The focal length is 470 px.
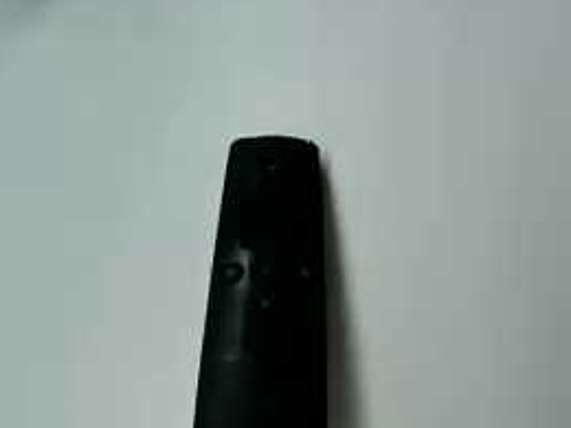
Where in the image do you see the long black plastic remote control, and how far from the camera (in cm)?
(258,330), 13.3 cm

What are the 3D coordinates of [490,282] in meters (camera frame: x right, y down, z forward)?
(0.074, 0.024, 0.155)

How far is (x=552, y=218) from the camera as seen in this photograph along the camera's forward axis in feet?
0.53

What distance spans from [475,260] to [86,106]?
22.5 centimetres

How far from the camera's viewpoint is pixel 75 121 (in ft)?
0.81

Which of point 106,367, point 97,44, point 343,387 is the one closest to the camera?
point 343,387

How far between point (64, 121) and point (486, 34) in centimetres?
24.4

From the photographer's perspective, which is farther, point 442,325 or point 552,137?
point 552,137

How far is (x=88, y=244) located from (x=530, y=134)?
0.674 ft

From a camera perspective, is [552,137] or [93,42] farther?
[93,42]

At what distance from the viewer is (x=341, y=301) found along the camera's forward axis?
0.538 feet

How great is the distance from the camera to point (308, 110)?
0.21m

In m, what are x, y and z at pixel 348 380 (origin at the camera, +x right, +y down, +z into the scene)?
(0.022, 0.056, 0.149)

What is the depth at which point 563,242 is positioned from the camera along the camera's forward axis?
156 millimetres

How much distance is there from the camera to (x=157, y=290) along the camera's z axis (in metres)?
0.18

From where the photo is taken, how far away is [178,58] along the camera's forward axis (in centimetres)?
25.6

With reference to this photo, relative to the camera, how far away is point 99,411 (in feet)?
0.52

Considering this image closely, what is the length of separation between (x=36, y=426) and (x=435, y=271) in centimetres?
17.4
